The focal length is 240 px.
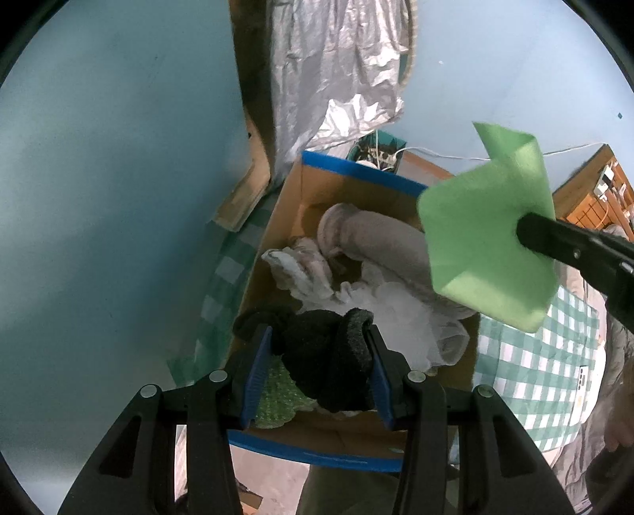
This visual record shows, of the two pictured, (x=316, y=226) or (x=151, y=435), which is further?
(x=316, y=226)

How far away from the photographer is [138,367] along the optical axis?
23.6cm

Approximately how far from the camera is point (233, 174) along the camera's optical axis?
29.5 cm

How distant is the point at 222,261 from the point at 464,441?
321 mm

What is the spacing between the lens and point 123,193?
0.145 meters

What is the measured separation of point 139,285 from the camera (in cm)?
20.7

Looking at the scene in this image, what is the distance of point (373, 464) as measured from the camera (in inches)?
6.26

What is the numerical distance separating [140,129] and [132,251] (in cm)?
11.3

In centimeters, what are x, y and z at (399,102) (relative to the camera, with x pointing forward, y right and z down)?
(44.7, 19.6, -38.1)

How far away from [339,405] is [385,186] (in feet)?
0.804

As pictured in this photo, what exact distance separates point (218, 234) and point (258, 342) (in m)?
0.254

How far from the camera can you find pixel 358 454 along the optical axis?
0.586 feet

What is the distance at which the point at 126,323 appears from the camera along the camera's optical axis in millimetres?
199

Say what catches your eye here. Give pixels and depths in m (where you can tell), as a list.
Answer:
- filmy white plastic bag (403, 313): 0.187 m
- green sheet (486, 233): 0.110 m
- cardboard box (317, 193): 0.318 m
- checked cloth (530, 372)

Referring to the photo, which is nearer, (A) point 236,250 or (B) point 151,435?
(B) point 151,435

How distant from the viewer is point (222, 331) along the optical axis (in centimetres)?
28.2

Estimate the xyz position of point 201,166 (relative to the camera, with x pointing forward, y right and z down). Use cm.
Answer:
(22.6, -12.4, -10.8)
